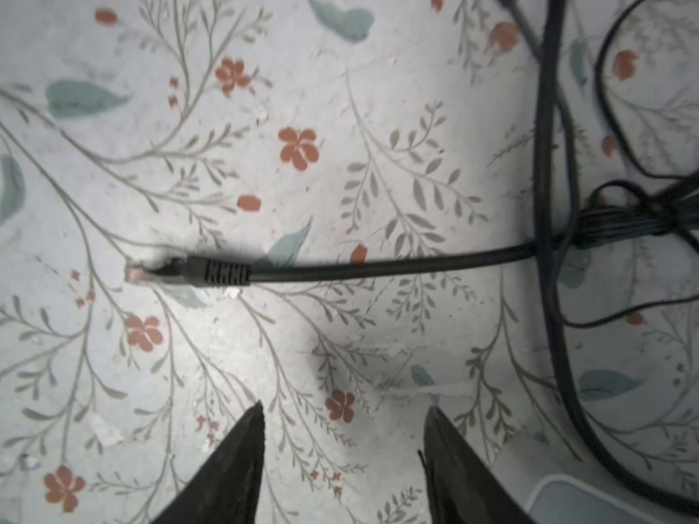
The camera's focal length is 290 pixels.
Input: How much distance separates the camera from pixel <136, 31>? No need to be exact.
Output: About 11 cm from the camera.
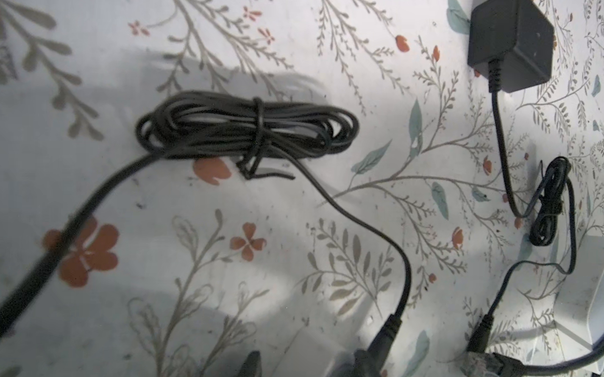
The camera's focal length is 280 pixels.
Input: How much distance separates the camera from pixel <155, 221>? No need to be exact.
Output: About 9 cm from the camera.
